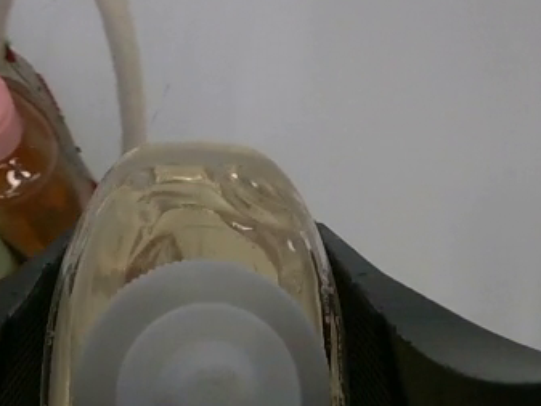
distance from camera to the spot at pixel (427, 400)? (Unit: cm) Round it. 7 centimeters.
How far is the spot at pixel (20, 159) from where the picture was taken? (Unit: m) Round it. 0.26 meters.
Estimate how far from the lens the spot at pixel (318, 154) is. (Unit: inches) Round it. 19 inches.
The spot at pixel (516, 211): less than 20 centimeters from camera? No.
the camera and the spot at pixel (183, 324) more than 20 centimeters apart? No.
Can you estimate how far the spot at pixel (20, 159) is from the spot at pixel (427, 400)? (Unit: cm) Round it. 23 centimeters.
